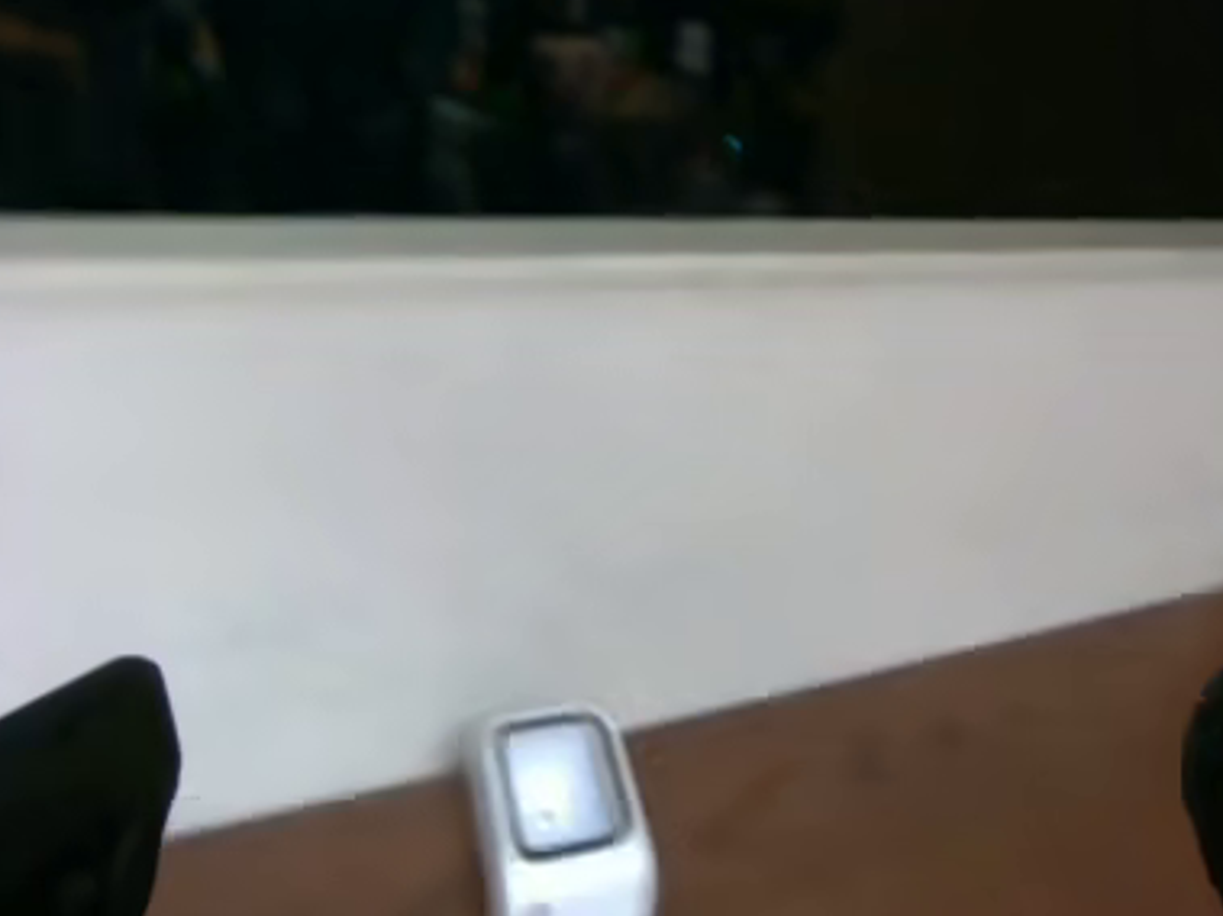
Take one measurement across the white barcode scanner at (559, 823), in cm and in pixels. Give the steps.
Actual size ≈ 9.6 cm
Edge pixels: (477, 837), (640, 811)
Size in pixels = √((640 − 477)² + (837 − 811)²) = 165 px
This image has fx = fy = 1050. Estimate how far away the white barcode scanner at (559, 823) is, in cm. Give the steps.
Depth = focal length × actual size ÷ size in pixels = 1050 × 9.6 ÷ 165 = 61.1 cm
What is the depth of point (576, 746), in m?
0.647
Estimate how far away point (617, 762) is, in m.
0.649
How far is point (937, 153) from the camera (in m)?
0.804
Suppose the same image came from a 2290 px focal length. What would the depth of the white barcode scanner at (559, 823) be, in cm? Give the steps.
Depth = focal length × actual size ÷ size in pixels = 2290 × 9.6 ÷ 165 = 133.2 cm
